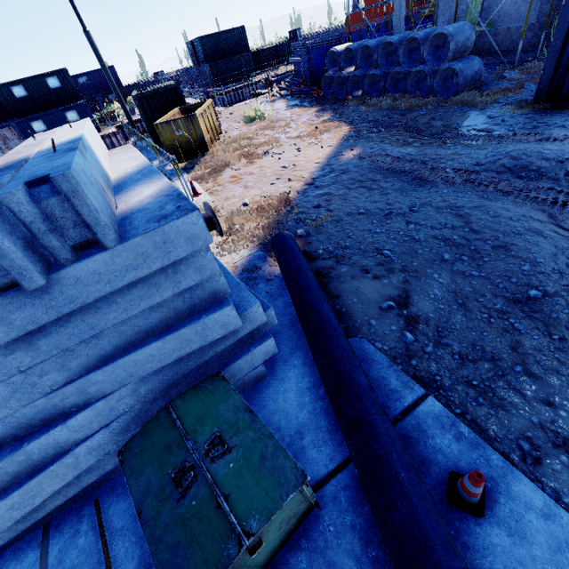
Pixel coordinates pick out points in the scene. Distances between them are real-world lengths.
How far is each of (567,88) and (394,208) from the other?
7.09 m

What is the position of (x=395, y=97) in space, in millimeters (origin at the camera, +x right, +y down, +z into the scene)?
(5046, -8531, 12969)

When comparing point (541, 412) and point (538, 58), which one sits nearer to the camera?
point (541, 412)

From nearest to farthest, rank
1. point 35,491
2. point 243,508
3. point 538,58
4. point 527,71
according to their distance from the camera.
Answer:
point 243,508
point 35,491
point 527,71
point 538,58

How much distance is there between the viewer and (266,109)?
18.4 m

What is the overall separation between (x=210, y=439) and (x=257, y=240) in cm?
446

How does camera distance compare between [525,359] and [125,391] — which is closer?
[125,391]

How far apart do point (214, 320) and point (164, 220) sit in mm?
988

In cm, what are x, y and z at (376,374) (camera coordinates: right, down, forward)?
(110, 108, 341)

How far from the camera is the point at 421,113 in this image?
11.0 metres

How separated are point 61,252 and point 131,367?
1147 mm

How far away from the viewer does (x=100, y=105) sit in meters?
41.5

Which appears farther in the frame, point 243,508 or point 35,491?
point 35,491

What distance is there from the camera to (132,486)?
226cm

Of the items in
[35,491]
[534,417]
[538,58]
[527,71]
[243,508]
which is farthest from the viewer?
[538,58]

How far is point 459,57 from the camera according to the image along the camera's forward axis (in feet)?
36.0

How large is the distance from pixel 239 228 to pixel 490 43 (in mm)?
15750

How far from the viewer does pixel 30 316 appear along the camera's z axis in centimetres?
191

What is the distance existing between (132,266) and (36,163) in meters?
1.06

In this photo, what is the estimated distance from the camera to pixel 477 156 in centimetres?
696

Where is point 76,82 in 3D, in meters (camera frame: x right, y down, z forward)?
(-28.12, -27.39, 38.53)

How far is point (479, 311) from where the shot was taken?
374cm

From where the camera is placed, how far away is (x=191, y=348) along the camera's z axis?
8.80ft
